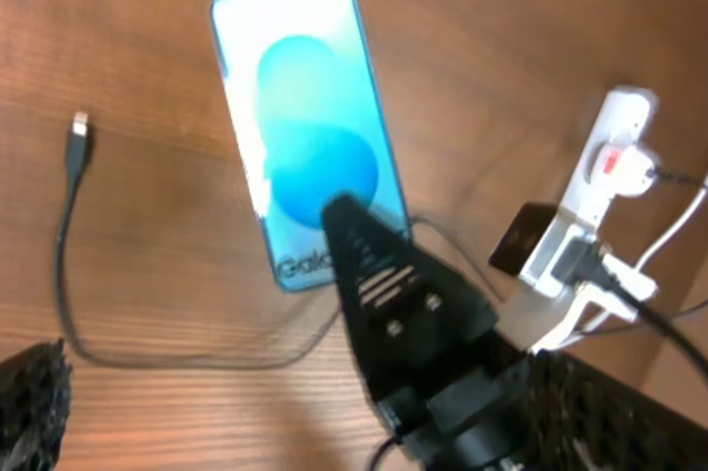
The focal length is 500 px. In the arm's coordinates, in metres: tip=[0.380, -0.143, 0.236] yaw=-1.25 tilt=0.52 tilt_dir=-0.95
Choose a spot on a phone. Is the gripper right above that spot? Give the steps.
Phone: pixel (297, 73)
Where the gripper would land: (114, 138)
Gap right in the picture ≈ 0.070 m
Gap up in the picture ≈ 0.045 m
Picture right, in the arm's axes = (cos(yaw), sin(yaw)) = (cos(-1.25), sin(-1.25)) = (0.315, -0.949)
Picture up, in the arm's axes = (-sin(yaw), cos(yaw)) = (0.949, 0.315)
Move = gap right · picture right + gap up · picture up = 0.070 · (0.315, -0.949) + 0.045 · (0.949, 0.315) = (0.065, -0.052) m
Goal = tip + move = (0.380, -0.143) + (0.065, -0.052) = (0.445, -0.195) m
Distance to move = √(0.065² + (-0.052)²) = 0.083 m
Lined up (within 0.02 m)? 0.083 ≥ 0.02, so no
